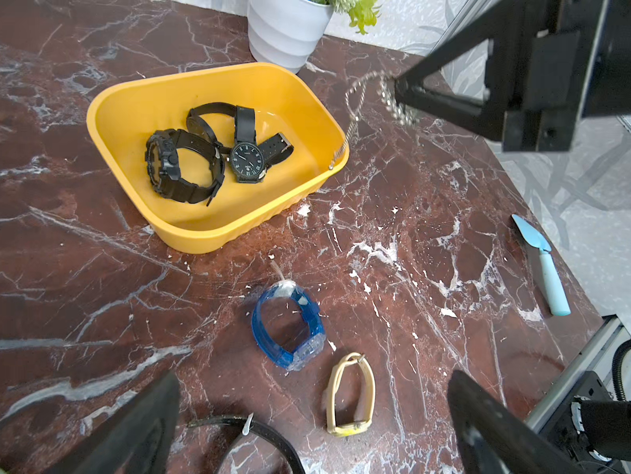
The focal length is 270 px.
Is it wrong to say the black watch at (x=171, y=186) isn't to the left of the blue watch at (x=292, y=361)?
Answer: yes
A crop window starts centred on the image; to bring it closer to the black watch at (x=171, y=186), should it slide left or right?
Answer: left
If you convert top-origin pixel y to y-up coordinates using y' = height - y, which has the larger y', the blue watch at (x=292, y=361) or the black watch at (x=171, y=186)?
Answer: the black watch
